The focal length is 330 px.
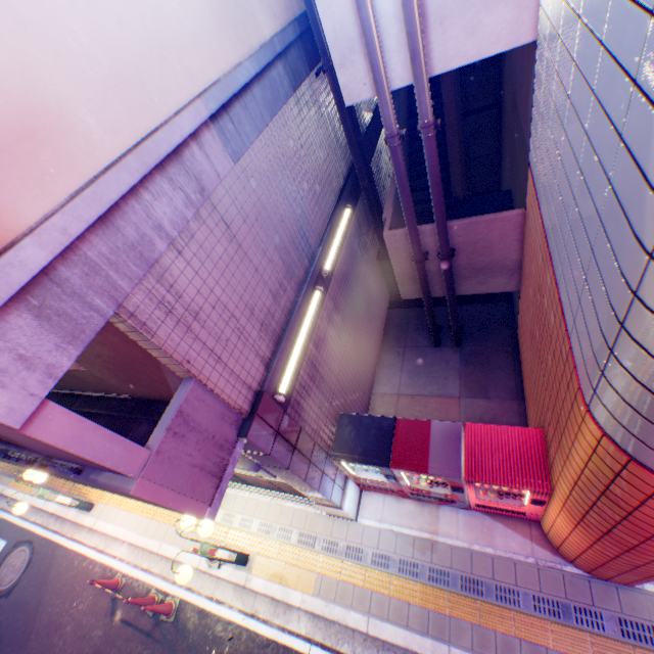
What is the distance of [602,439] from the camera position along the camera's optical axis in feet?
8.95

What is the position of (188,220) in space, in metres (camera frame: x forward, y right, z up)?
(3.48, -1.47, 1.14)

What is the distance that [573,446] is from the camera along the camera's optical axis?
3.33m

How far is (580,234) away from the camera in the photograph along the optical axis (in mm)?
2695

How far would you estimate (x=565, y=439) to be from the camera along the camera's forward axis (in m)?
3.56

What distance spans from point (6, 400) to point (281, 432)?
3.16 metres

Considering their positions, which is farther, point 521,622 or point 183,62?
point 521,622

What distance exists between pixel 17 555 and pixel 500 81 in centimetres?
2065

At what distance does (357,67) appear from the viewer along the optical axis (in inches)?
193

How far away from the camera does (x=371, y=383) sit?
888 cm

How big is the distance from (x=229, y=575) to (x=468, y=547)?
514 cm

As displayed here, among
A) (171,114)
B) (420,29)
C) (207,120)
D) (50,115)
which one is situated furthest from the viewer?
(420,29)

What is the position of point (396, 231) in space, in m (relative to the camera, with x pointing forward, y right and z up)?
(7.00, 1.50, 2.05)

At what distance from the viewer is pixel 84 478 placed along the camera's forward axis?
10.5 feet

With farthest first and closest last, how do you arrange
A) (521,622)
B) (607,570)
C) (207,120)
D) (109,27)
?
(521,622) > (607,570) > (207,120) > (109,27)

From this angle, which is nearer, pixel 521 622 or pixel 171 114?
pixel 171 114

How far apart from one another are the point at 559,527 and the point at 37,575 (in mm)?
13136

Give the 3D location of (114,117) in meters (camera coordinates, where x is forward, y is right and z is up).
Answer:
(2.83, -1.84, 1.82)

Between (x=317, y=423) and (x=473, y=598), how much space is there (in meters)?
3.97

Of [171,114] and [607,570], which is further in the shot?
[607,570]

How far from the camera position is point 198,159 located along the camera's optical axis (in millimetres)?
3641

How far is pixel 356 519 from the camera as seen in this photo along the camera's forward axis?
22.9 feet

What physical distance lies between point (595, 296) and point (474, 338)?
6.70m
